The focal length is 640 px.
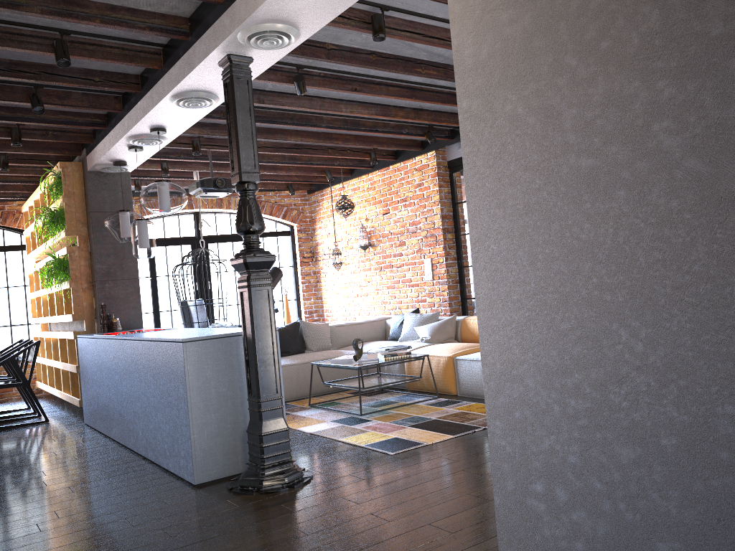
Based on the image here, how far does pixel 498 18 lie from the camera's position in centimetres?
184

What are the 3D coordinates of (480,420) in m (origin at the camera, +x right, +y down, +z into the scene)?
(0.82, 1.02, 4.59)

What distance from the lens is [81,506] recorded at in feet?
11.3

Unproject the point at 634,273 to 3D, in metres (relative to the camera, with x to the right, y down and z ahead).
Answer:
(0.65, -0.01, 1.54)

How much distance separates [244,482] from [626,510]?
2.33 meters

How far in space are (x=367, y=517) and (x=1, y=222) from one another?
25.2 ft

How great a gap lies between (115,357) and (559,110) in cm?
412

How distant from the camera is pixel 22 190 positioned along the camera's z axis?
7.83m

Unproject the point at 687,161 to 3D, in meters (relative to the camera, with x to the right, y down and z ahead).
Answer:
(0.71, -0.26, 1.42)

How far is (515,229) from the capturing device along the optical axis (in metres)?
1.84

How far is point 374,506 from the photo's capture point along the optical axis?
300 cm

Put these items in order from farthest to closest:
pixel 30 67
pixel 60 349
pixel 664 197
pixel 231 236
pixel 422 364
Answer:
pixel 231 236, pixel 60 349, pixel 422 364, pixel 30 67, pixel 664 197

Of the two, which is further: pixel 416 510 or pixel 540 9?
pixel 416 510

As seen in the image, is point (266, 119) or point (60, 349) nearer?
point (266, 119)

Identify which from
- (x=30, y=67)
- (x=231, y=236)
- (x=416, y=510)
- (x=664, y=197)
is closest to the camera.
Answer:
(x=664, y=197)

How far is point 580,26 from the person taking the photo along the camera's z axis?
1622 millimetres

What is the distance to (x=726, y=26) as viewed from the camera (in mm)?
1336

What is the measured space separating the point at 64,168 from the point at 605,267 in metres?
5.88

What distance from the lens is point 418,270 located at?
25.6ft

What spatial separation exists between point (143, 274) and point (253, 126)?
144 feet

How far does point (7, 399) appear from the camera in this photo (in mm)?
8427

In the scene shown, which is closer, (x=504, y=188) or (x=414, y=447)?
(x=504, y=188)

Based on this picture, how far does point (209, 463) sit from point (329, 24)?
8.70ft
